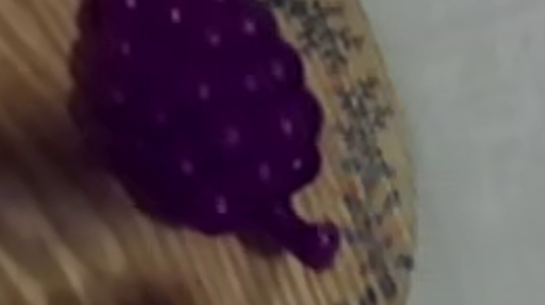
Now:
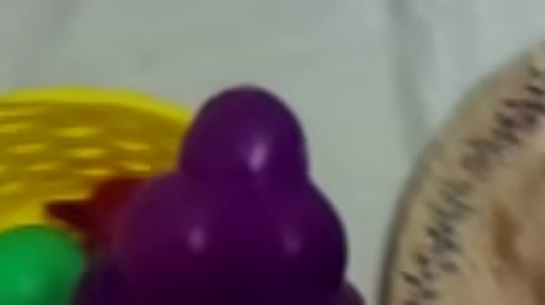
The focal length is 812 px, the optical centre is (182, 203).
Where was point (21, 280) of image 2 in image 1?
out of view
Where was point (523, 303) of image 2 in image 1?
out of view
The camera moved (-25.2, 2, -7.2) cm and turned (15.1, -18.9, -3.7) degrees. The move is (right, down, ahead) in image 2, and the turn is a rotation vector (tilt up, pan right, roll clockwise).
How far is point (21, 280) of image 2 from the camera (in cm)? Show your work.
Same point in image 1: out of view, so can't triangulate
Depth ≈ 37.1 cm
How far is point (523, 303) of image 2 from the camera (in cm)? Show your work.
Same point in image 1: out of view, so can't triangulate
Depth ≈ 38.8 cm
